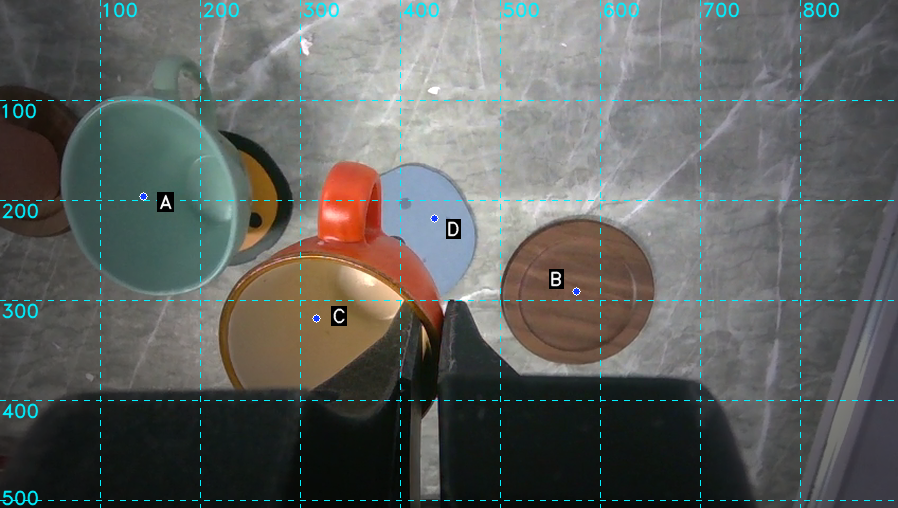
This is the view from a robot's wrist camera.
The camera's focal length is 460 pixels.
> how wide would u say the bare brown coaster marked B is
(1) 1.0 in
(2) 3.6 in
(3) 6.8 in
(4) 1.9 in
(2) 3.6 in
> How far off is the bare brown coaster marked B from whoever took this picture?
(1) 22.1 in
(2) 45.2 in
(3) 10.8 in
(3) 10.8 in
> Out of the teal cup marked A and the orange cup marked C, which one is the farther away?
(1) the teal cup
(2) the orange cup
(1) the teal cup
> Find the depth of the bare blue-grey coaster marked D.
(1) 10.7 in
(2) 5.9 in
(1) 10.7 in
